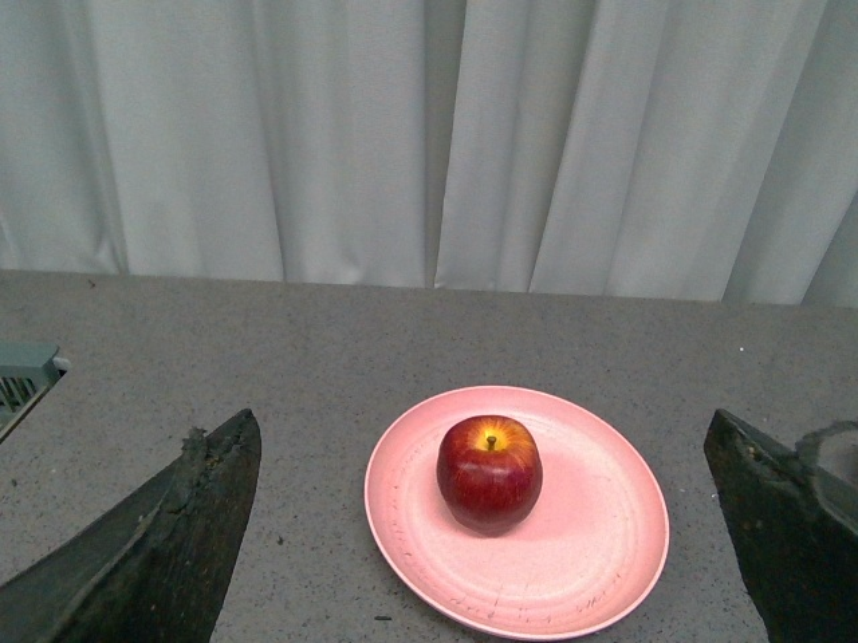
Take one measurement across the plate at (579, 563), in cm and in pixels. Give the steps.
Physical size ~ 22.2 cm
Edge pixels: (369, 464), (664, 562)
Size in the image = sqrt((664 - 369)**2 + (562 - 464)**2) = 311 px
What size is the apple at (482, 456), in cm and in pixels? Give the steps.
Physical size ~ 8.1 cm
Edge pixels: (464, 420), (515, 523)
Size in the image = sqrt((515 - 464)**2 + (523 - 420)**2) = 115 px
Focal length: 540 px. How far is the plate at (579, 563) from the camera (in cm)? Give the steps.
Depth = focal length * physical size / size in the image = 540 * 22.2 / 311 = 38.5 cm
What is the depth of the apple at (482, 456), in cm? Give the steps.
Depth = focal length * physical size / size in the image = 540 * 8.1 / 115 = 38.0 cm
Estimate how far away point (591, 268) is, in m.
0.696
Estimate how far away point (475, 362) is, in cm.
58.6
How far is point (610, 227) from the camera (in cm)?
65.9
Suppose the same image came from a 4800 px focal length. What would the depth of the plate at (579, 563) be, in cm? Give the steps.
Depth = focal length * physical size / size in the image = 4800 * 22.2 / 311 = 342.6 cm
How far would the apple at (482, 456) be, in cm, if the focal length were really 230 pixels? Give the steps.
Depth = focal length * physical size / size in the image = 230 * 8.1 / 115 = 16.2 cm
